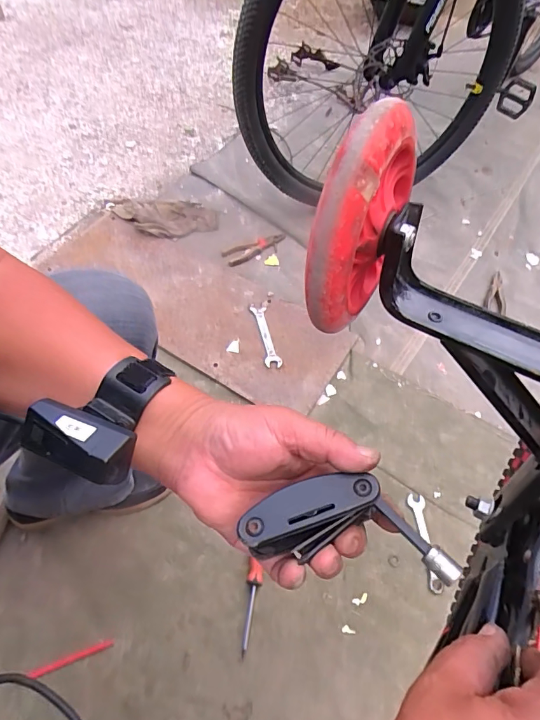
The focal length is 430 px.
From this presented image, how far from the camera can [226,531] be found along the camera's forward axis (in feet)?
0.943

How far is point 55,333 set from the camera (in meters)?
0.303

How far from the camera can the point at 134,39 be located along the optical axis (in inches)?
68.54

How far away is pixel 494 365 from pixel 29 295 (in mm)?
310

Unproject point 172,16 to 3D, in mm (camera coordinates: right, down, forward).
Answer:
(-425, -1489, 1864)

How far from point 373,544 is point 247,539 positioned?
0.531 m

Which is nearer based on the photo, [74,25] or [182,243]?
[182,243]

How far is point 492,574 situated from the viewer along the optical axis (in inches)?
11.42

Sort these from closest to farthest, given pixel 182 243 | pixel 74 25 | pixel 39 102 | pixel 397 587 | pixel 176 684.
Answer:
pixel 176 684 → pixel 397 587 → pixel 182 243 → pixel 39 102 → pixel 74 25

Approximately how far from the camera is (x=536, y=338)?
0.225 meters

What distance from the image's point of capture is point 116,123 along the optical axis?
4.690ft

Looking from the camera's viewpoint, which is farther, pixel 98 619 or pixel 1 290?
pixel 98 619

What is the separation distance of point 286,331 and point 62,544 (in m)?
0.583

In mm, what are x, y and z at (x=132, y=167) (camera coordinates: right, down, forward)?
(-413, -580, 1300)

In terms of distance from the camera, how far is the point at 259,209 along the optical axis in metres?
1.184

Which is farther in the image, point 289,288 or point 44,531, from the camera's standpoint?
point 289,288

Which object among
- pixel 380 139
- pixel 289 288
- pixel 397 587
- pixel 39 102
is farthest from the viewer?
pixel 39 102

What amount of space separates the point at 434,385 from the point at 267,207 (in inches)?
25.71

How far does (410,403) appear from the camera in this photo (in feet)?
2.884

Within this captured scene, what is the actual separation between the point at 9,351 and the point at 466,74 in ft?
3.526

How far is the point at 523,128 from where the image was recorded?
1.273m

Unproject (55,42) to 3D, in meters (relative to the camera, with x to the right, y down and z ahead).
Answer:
(-0.868, -1.287, 1.747)

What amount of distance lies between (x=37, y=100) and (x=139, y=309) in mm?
1437
